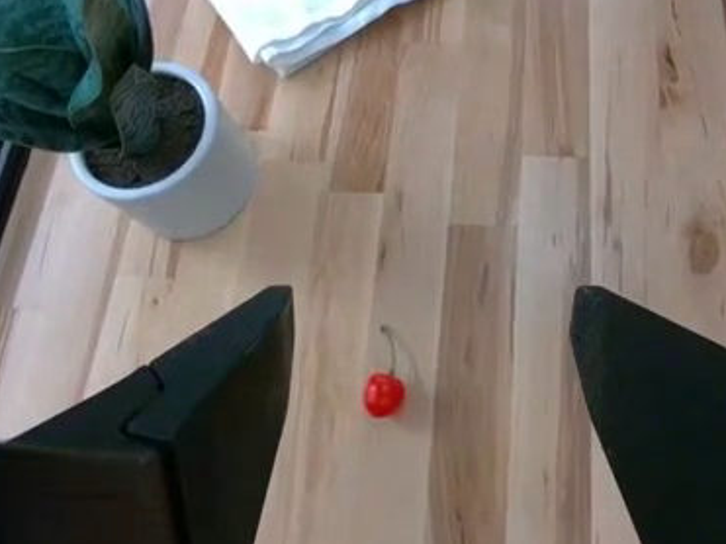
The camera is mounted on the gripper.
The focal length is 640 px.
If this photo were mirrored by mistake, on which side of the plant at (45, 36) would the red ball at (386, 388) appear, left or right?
left
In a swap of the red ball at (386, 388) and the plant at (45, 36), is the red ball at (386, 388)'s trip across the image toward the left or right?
left
